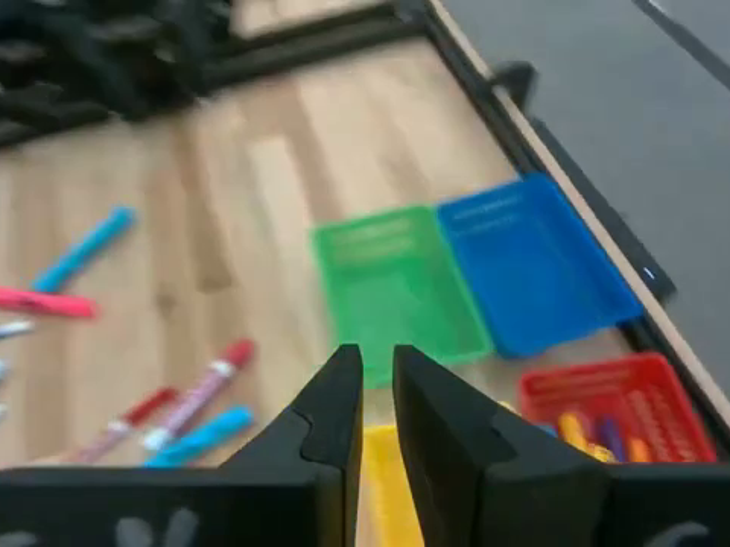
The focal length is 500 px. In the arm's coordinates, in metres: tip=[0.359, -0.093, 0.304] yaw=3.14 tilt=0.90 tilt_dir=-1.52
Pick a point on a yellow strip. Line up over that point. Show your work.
Yellow strip: at (376, 486)
Where the gripper would land: (367, 512)
Gap right in the picture ≈ 0.007 m
Gap up in the picture ≈ 0.014 m
Picture right, in the arm's axes = (cos(yaw), sin(yaw)) = (cos(3.14), sin(3.14)) = (-1.000, 0.002)
Picture up, in the arm's axes = (-sin(yaw), cos(yaw)) = (-0.002, -1.000)
Move = gap right · picture right + gap up · picture up = 0.007 · (-1.000, 0.002) + 0.014 · (-0.002, -1.000) = (-0.007, -0.014) m
New position = tip + move = (0.359, -0.093) + (-0.007, -0.014) = (0.352, -0.107) m
Distance to move = √((-0.007)² + (-0.014)²) = 0.016 m
Lined up to begin with (within 0.02 m)? 0.016 < 0.02, so yes
